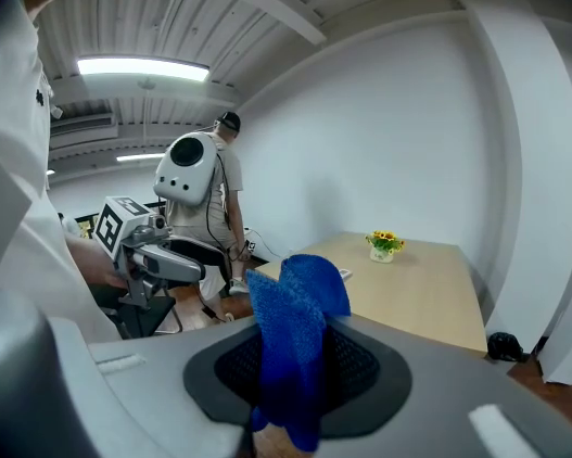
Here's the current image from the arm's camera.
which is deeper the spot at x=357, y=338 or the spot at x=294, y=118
The spot at x=294, y=118
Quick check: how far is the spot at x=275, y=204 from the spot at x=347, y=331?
206.6 centimeters
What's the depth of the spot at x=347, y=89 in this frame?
113.9 centimeters
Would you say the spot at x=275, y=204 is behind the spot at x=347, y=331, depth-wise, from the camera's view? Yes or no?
Yes
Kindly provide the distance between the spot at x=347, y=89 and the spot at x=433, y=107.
73.7 centimeters
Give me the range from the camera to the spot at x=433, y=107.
72.2 centimeters
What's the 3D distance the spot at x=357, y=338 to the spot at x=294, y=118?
199.7 centimeters
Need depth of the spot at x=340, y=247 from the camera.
104.2 centimeters
